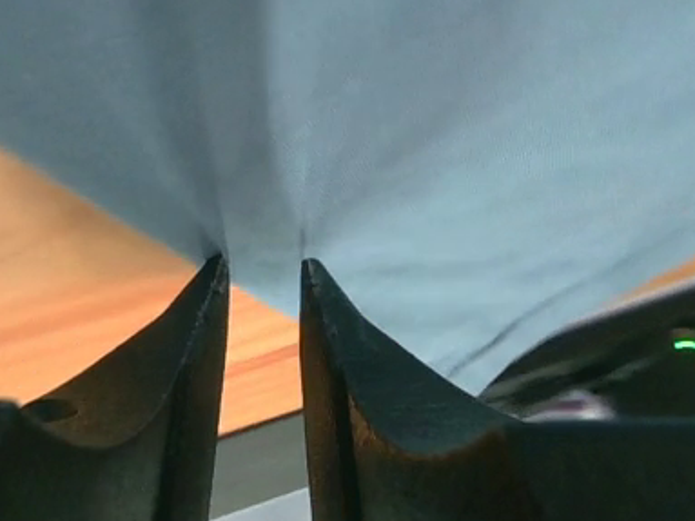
- Along the approach direction, how far must the gripper still advance to reach the cloth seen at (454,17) in mm? Tell me briefly.
- 11 mm along the approach axis.
- How far left or right should I steer the arm to line up with the cloth in mm? Tell me briefly.
- Roughly 31 mm right.
